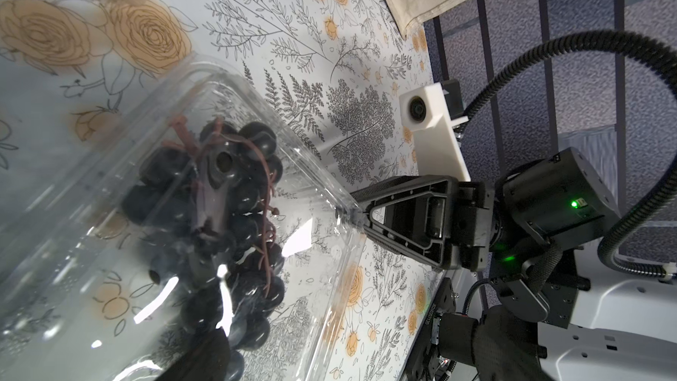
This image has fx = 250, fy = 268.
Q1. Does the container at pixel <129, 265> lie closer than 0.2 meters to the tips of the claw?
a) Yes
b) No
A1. a

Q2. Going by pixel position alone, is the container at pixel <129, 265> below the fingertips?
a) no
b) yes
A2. a

